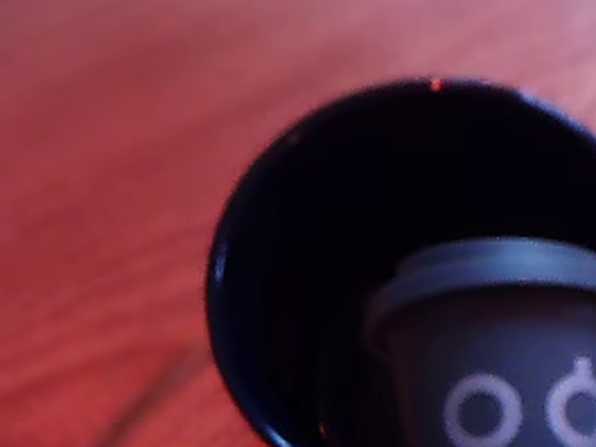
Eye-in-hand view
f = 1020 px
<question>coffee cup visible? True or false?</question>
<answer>true</answer>
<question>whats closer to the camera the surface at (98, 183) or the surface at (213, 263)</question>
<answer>surface at (213, 263)</answer>
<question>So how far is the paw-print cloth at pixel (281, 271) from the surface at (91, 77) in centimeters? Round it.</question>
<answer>not in frame</answer>
